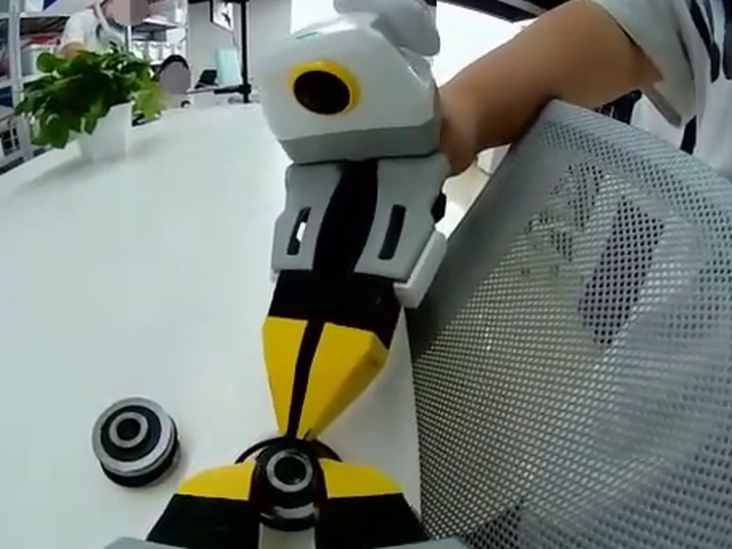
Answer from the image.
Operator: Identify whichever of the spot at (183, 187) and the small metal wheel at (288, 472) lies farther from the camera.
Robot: The spot at (183, 187).
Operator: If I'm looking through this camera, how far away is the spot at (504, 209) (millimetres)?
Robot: 220 millimetres.
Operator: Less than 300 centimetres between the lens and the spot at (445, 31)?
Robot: No.
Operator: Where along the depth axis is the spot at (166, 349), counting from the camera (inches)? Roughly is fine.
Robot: 7 inches.
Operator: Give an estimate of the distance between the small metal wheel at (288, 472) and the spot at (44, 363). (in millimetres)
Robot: 184 millimetres.
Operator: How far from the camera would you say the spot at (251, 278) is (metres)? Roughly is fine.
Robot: 0.26 metres.
